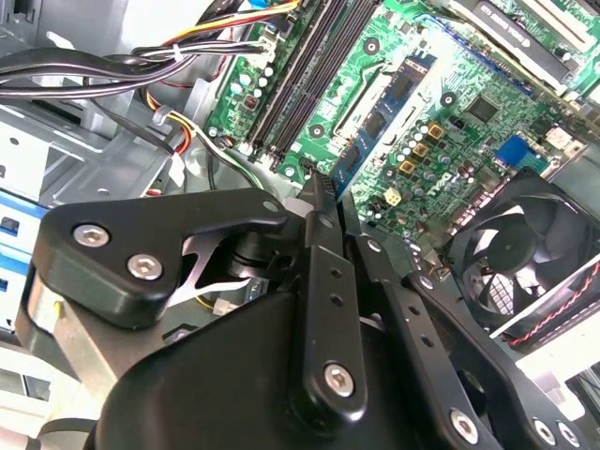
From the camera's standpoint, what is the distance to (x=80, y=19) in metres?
0.273

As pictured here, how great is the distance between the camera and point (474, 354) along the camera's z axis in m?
0.103

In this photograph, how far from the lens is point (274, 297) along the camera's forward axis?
88 mm

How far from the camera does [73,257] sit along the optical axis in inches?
2.70

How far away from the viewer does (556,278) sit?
0.216 metres

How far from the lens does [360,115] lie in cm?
29.3

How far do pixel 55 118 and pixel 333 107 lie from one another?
0.736ft

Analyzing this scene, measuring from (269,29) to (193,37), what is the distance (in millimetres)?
58

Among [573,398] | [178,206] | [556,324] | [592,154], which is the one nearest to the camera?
[178,206]

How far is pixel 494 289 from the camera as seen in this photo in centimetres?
25.6

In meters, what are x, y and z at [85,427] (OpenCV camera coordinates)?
(-0.238, 0.230, 0.411)

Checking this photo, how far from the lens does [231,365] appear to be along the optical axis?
6.7 centimetres

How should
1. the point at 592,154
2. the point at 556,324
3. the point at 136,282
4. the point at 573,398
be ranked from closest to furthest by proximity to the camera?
the point at 136,282
the point at 556,324
the point at 592,154
the point at 573,398

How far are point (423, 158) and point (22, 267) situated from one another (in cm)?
29.1

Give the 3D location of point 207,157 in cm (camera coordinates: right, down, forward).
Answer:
(-8.0, -5.6, 32.7)

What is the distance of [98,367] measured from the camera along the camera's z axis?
6.6cm

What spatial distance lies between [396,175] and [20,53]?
269 mm

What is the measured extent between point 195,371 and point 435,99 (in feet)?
0.940

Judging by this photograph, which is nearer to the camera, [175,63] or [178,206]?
[178,206]

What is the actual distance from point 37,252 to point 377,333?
0.256 feet

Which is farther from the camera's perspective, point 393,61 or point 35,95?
point 393,61

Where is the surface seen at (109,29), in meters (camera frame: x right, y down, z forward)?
(-0.143, -0.145, 0.278)

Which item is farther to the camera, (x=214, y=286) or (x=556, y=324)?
(x=556, y=324)
